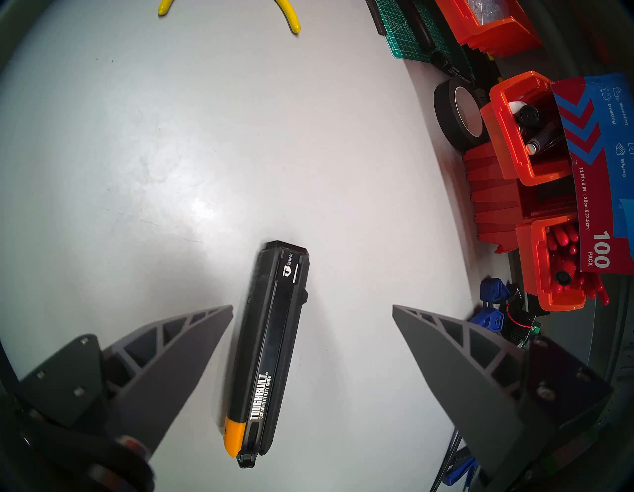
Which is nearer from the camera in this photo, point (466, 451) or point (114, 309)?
point (114, 309)

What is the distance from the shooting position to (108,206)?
0.463 feet

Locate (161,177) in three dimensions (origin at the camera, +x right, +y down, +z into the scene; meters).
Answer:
(-0.105, -0.047, 0.158)

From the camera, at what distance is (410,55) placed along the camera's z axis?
297 millimetres

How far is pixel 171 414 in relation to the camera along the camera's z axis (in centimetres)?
6.3

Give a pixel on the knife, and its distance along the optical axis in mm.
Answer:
(270, 347), 164 mm

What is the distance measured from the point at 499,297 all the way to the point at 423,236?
0.637 ft

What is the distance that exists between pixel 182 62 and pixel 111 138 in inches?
3.22

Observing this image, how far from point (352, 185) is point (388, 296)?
122 mm

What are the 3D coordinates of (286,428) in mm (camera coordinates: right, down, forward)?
(-23, 160, 192)

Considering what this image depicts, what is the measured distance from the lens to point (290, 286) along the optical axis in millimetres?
176

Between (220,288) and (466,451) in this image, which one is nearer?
(220,288)

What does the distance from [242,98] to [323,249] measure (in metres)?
0.145

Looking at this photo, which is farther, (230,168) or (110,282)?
(230,168)

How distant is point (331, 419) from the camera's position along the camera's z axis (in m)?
0.213

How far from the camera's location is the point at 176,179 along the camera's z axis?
163mm

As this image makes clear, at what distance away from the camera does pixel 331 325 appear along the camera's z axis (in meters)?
0.217

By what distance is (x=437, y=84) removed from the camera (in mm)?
325
